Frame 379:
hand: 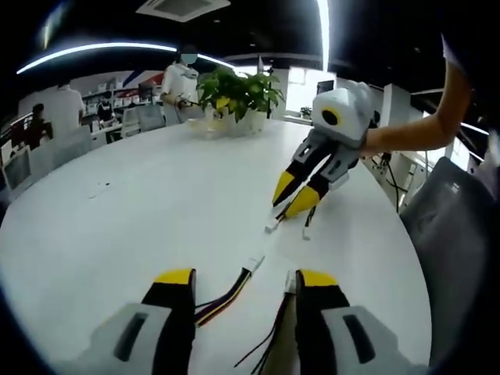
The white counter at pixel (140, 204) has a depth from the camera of 218 millimeters.
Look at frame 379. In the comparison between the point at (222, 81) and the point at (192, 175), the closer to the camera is the point at (192, 175).
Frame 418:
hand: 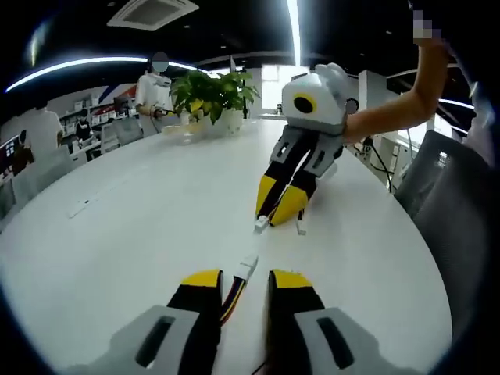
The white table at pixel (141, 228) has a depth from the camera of 171 millimeters.
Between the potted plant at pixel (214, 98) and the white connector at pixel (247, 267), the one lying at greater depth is the potted plant.
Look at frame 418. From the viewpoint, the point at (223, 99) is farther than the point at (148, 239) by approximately 416 millimeters.
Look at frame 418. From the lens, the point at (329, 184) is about 271 millimeters away.
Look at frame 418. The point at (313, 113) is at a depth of 143 millimeters.
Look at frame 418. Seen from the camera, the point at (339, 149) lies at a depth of 169 millimeters.
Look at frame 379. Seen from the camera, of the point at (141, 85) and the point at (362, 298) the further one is the point at (141, 85).
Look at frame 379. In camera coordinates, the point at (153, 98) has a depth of 3229 millimeters.
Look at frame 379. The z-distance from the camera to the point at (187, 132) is 754 millimeters.
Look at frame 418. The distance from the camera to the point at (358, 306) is 86 millimeters.
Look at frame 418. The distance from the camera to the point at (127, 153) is 554 millimeters.
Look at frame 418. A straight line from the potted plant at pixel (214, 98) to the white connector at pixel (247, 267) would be 615 millimeters long.
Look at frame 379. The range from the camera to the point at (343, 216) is 226 millimeters.
